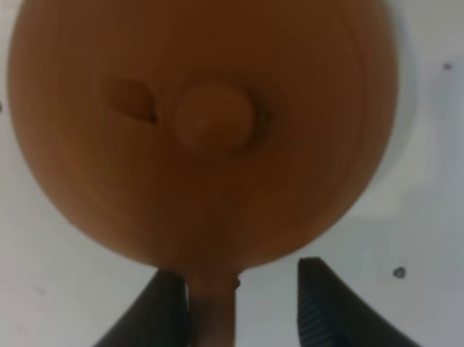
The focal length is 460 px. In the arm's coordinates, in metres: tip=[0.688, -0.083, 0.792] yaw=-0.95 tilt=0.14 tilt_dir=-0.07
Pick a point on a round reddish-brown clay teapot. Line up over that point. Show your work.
Round reddish-brown clay teapot: pixel (174, 98)
Spot straight below the gripper: (222, 217)
Gap right in the image ≈ -0.016 m
Gap up in the image ≈ 0.047 m
Image right, in the arm's axes = (cos(yaw), sin(yaw)) = (cos(-0.95), sin(-0.95)) = (0.582, -0.813)
Image up, in the arm's axes = (-sin(yaw), cos(yaw)) = (0.813, 0.582)
Move = gap right · image right + gap up · image up = -0.016 · (0.582, -0.813) + 0.047 · (0.813, 0.582) = (0.029, 0.040) m
New position = tip + move = (0.688, -0.083) + (0.029, 0.040) = (0.717, -0.043) m
Distance to move = √(0.029² + 0.040²) = 0.049 m
Lined up before the move (within 0.02 m)? 0.049 ≥ 0.02, so no
